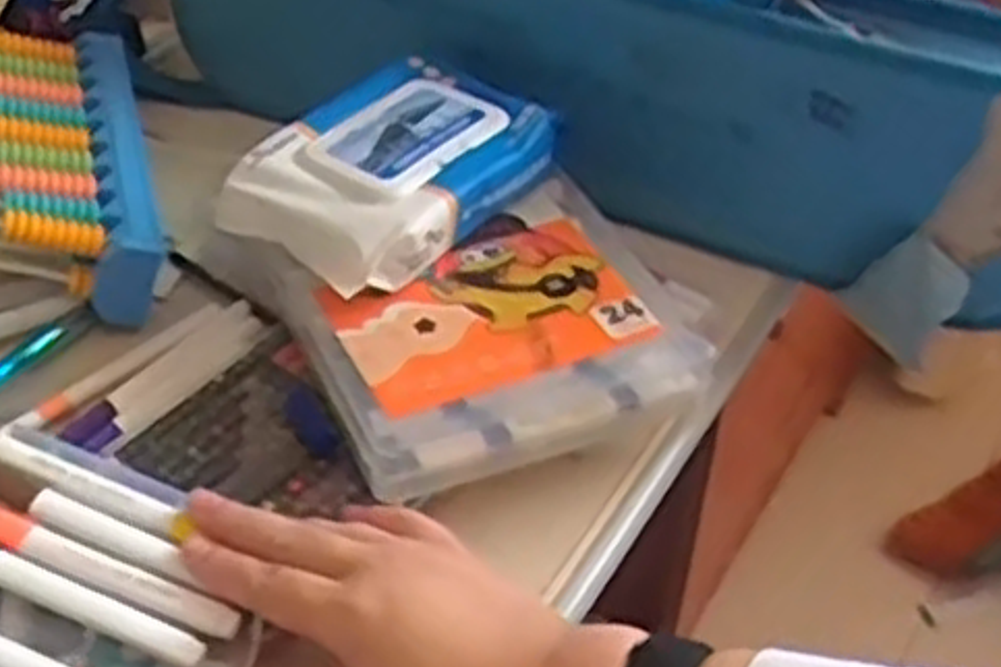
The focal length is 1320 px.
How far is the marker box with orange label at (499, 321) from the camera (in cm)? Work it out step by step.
Endpoints: (345, 430), (699, 296)
Real size ≈ 17.1 cm
Size in the image = √((699 - 345)² + (430 - 296)²) = 379 px
Distance = focal length · real size / size in the image = 1320 · 17.1 / 379 = 59.6 cm
